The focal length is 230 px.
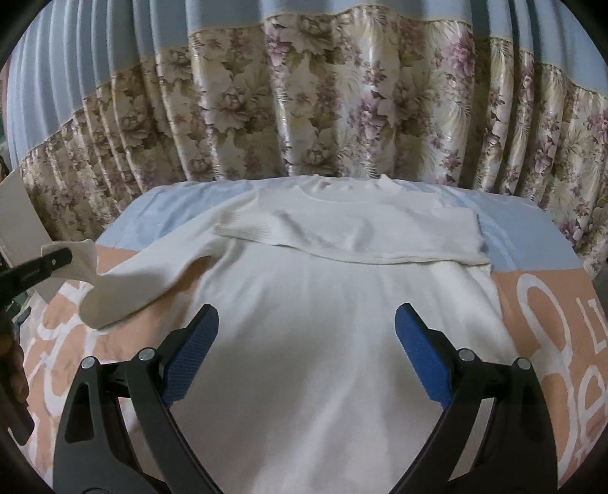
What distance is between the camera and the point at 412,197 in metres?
0.373

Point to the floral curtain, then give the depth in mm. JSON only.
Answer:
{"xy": [342, 113], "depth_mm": 574}

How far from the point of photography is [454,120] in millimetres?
419

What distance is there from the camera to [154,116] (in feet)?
1.926

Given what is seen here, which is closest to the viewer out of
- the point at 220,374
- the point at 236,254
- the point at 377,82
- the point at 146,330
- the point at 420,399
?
the point at 420,399

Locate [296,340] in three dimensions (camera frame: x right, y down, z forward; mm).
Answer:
(-7, 92, 209)

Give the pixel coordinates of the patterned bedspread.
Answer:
(539, 304)

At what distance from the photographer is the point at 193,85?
557 millimetres

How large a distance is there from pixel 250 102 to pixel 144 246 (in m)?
0.501

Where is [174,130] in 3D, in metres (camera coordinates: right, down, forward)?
(-0.412, -0.359, 0.602)

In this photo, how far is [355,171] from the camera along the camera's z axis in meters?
0.628

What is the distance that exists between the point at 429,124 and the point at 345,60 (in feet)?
0.900

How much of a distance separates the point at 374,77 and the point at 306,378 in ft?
1.790

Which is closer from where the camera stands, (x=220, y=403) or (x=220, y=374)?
(x=220, y=403)

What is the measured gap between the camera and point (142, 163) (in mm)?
629

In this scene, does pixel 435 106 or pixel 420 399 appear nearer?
pixel 420 399

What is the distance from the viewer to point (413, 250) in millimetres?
278

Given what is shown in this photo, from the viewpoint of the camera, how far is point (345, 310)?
0.230 metres

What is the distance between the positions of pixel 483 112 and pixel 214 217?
694mm
